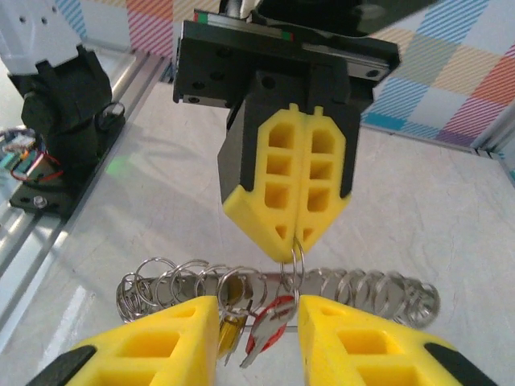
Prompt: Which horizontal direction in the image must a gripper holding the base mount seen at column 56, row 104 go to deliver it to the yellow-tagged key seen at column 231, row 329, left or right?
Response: right

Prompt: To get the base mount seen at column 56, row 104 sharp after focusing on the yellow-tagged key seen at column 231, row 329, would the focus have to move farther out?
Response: yes

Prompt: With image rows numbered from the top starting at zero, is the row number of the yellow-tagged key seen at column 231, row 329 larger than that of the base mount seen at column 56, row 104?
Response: yes

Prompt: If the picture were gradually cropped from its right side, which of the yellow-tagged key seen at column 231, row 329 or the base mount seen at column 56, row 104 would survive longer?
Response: the base mount

